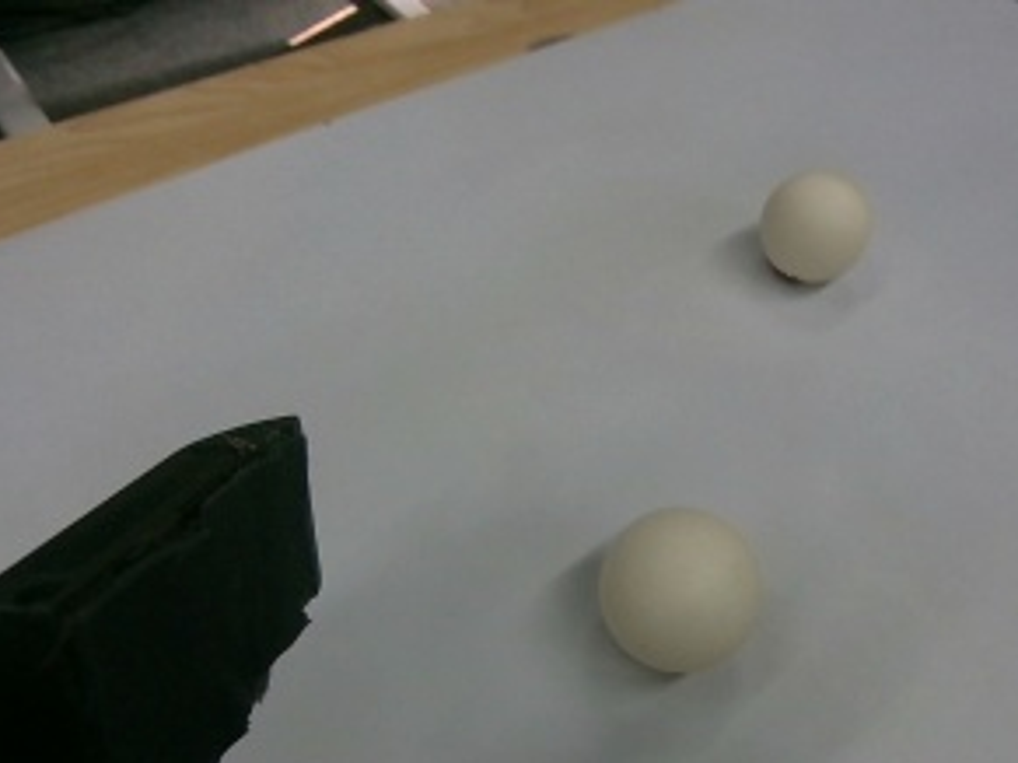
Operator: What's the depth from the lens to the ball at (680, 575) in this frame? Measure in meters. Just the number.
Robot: 0.174
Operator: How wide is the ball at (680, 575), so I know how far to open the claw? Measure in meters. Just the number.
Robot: 0.038
